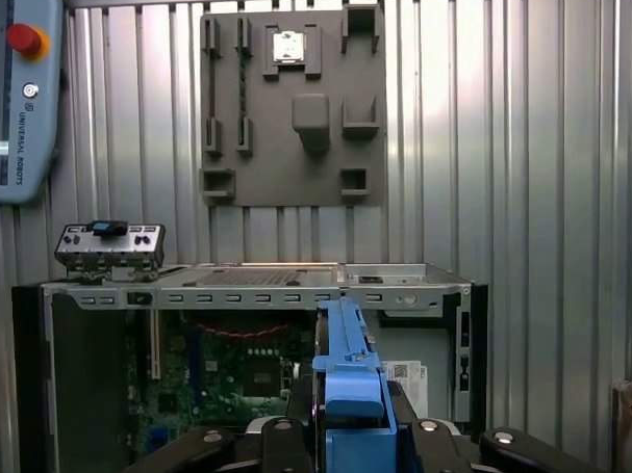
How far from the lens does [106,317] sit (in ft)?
1.384

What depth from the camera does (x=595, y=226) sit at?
460 millimetres

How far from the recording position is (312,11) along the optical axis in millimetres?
459

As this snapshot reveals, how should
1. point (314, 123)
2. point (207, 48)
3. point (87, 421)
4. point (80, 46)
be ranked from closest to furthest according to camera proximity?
point (314, 123), point (87, 421), point (207, 48), point (80, 46)

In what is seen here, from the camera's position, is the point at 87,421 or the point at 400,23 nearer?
the point at 87,421

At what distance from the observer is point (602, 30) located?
45.4 centimetres

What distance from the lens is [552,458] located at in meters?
0.095

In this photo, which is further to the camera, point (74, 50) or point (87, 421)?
point (74, 50)

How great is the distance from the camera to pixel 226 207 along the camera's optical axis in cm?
47.9

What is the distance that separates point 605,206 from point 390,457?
474 mm

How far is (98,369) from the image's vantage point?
0.402 meters

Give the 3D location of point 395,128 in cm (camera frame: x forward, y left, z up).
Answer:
(46.7, -9.0, 12.3)

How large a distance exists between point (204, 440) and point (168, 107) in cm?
45.1

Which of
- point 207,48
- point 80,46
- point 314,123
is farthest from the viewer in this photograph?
point 80,46

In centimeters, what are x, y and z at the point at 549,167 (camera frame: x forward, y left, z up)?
(46.1, -26.5, 7.8)

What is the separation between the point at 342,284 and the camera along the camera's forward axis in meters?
0.315

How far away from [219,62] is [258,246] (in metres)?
0.212

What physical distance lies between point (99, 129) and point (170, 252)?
16.6 cm

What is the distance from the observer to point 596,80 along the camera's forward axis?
17.95 inches

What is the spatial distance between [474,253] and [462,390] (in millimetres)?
202

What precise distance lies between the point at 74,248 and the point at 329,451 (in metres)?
0.320

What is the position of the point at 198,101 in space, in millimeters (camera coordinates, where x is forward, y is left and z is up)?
(477, 136, 156)

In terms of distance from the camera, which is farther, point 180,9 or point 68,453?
point 180,9
